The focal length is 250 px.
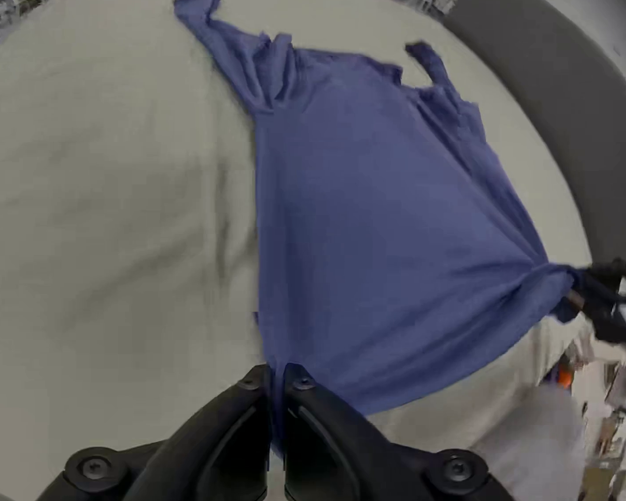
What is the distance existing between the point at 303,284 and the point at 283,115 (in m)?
0.162

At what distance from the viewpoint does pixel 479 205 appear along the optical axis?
0.273 meters

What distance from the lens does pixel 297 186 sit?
20.4 cm

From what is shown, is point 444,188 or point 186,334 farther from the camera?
point 444,188

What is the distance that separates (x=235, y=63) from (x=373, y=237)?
243mm

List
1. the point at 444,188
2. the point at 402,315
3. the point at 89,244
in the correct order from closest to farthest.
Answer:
the point at 89,244
the point at 402,315
the point at 444,188

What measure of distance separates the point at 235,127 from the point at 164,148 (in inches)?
2.74

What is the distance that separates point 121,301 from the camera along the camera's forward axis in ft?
0.447

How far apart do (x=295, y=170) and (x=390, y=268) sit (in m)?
0.115

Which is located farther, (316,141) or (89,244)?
(316,141)

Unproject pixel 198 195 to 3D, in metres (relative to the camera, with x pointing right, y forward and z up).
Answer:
(-0.088, 0.179, 0.043)

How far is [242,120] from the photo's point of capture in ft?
0.710

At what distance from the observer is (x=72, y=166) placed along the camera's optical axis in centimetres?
14.7

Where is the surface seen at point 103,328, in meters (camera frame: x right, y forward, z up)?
(-0.142, 0.126, -0.054)

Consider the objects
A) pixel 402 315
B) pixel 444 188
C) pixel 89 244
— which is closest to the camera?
pixel 89 244

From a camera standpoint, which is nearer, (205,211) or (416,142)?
(205,211)

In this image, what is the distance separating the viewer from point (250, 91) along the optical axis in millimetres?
221

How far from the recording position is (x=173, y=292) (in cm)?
15.1

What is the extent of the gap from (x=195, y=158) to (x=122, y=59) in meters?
0.233

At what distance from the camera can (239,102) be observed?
0.223 meters

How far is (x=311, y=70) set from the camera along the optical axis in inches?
10.01

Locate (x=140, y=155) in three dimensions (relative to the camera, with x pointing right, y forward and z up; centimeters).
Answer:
(-14.6, 17.3, 8.5)

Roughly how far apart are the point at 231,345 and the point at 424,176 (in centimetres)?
24.7
